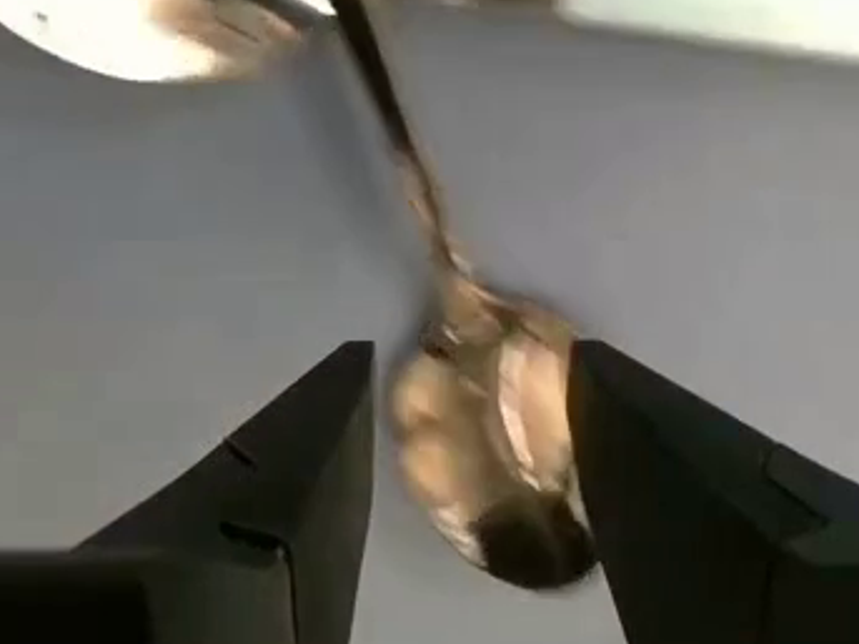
Query: After the light-blue-handled spoon at pixel (810,11) and the dark-handled spoon at pixel (479,457) trade places, the light-blue-handled spoon at pixel (810,11) ends up on which side of where it started in the image, left or right?
(A) right
(B) left
Result: B
Query: To move the dark-handled spoon at pixel (479,457) onto the spot of the light-blue-handled spoon at pixel (810,11) by the shortest path, which way does it go in the image, right or left?
(A) right
(B) left
Result: A
